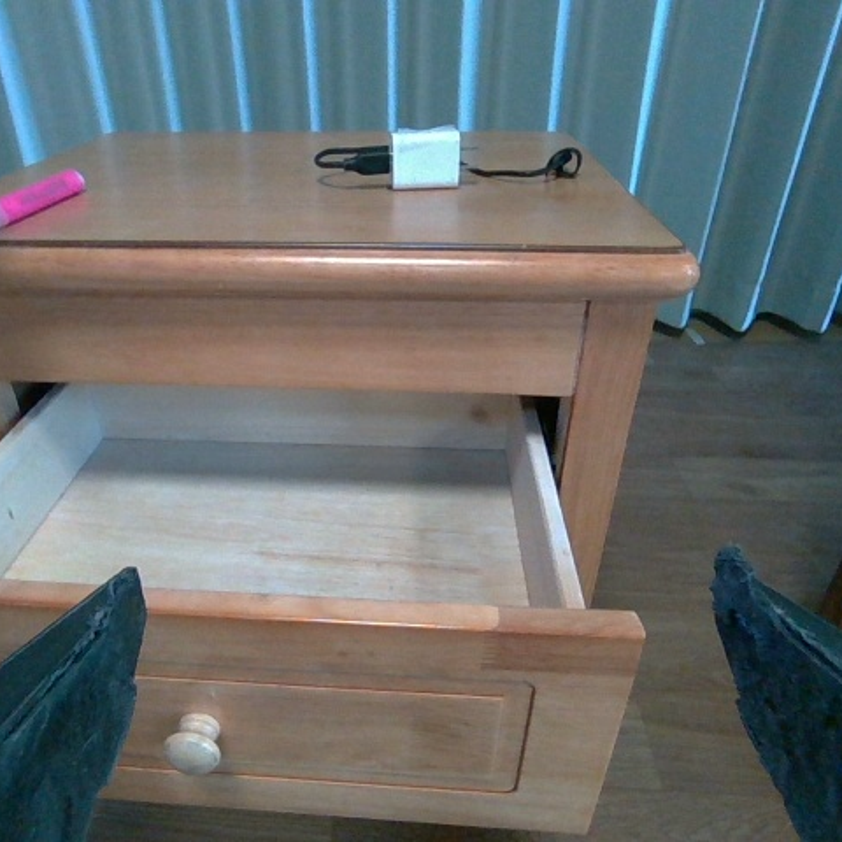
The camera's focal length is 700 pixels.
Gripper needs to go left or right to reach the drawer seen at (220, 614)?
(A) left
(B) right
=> A
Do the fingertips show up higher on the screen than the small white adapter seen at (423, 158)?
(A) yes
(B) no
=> B
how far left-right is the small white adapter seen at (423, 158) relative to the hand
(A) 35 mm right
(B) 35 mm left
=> A
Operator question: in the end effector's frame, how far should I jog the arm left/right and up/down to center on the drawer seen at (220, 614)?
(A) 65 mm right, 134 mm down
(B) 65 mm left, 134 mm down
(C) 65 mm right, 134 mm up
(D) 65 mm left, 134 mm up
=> B
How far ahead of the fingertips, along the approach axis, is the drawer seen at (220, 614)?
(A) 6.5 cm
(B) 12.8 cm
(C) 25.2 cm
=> B
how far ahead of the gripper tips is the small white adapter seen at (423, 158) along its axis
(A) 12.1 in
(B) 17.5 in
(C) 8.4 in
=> B
